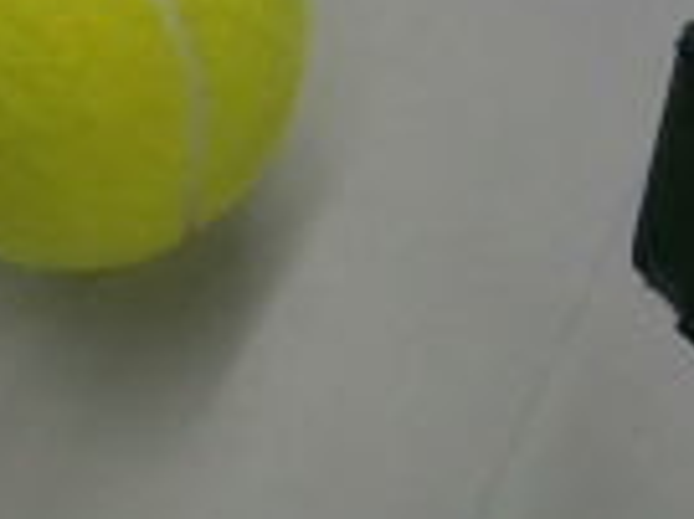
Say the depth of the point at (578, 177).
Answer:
21.0 centimeters
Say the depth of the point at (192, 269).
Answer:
17.9 centimeters
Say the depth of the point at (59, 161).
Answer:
13.0 centimeters
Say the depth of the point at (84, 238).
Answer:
14.1 centimeters
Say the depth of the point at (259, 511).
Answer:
16.5 centimeters
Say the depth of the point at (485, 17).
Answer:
22.2 centimeters
